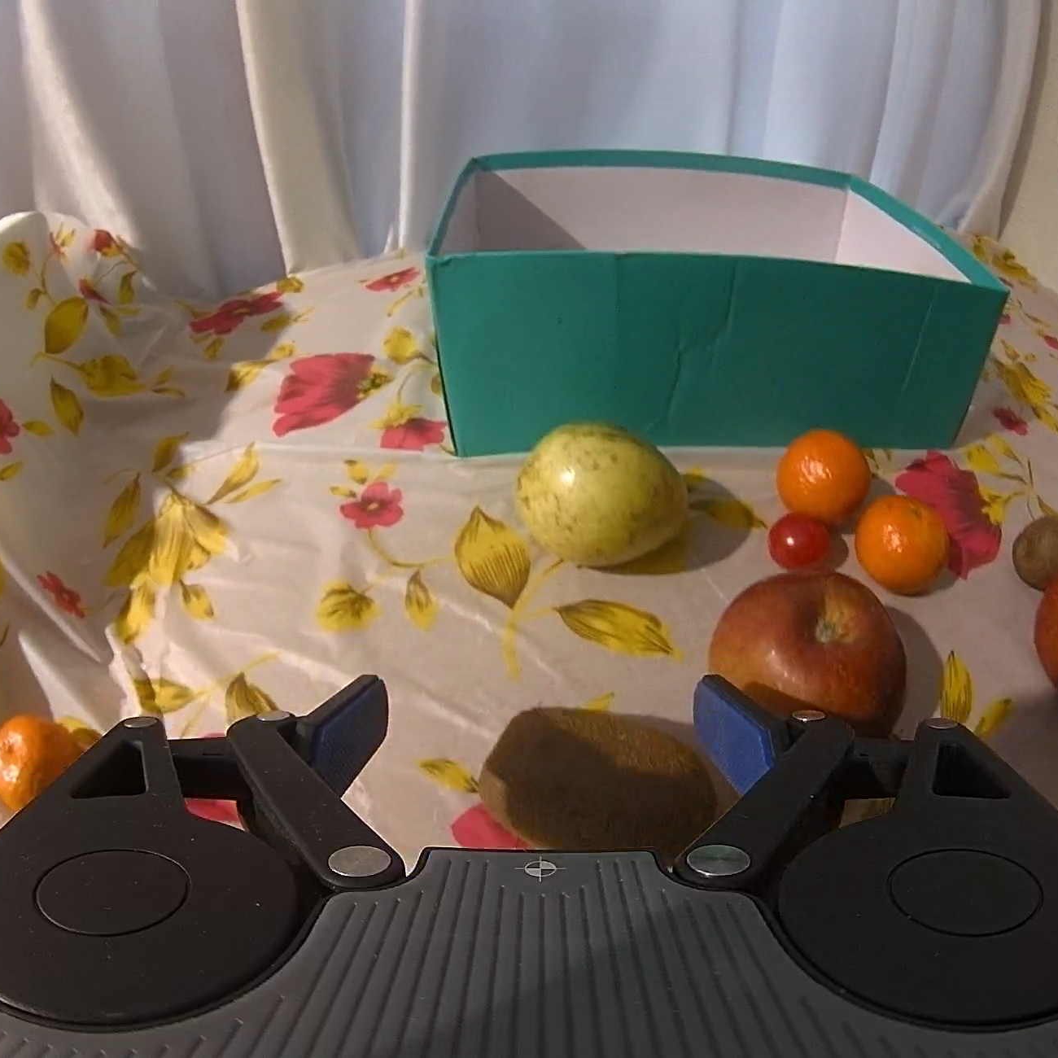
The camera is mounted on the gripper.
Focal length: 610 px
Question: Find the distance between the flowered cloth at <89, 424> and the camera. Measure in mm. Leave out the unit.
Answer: 319

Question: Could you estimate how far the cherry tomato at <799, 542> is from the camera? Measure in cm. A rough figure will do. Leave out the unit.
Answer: 24

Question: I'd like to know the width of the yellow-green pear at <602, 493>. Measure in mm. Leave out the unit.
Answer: 65

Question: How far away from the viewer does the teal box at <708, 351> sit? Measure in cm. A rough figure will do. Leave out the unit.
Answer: 26

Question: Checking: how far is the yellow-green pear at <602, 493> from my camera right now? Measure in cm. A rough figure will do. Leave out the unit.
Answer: 21

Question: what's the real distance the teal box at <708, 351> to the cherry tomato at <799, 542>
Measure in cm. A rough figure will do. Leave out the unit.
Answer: 9

